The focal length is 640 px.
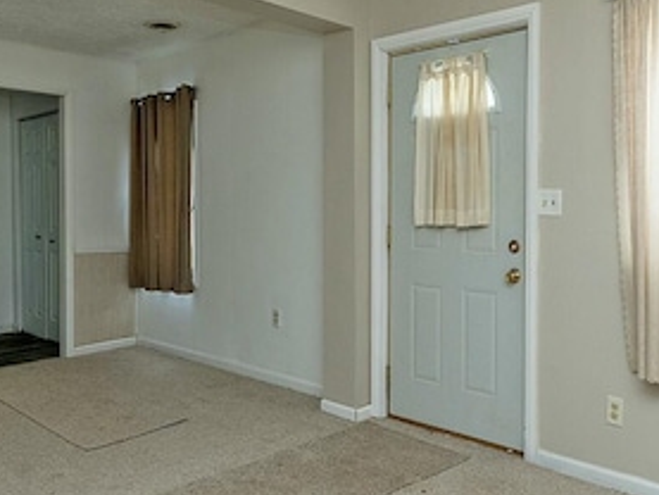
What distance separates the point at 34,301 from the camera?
6.42 meters

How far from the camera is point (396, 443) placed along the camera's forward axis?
3.37 meters

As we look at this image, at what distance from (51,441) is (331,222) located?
76.2 inches

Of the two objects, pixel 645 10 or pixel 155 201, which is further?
pixel 155 201

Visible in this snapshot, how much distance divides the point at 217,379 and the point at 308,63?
2.32 m

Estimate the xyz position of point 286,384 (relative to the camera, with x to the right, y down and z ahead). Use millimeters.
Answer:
(-281, 940, 4488)

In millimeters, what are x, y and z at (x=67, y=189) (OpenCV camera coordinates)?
(-2154, -498, 5406)

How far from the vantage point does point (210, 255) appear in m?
5.06

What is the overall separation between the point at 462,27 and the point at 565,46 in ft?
1.90

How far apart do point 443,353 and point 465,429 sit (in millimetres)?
410

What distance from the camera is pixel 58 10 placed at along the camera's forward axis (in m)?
4.16

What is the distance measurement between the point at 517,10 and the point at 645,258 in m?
1.32

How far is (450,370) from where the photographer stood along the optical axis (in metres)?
3.45

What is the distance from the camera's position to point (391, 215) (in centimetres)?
372

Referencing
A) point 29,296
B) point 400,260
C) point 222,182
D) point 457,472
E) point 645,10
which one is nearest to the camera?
point 645,10

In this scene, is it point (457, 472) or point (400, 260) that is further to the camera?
point (400, 260)

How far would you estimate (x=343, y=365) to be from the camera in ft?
12.6

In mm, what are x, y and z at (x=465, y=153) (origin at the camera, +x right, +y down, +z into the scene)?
(724, -501, 3296)

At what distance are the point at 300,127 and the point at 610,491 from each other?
9.10 ft

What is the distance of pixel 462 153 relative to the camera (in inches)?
130

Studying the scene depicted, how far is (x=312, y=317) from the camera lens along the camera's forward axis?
429 cm

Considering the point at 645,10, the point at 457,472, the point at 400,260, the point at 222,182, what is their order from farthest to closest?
the point at 222,182
the point at 400,260
the point at 457,472
the point at 645,10
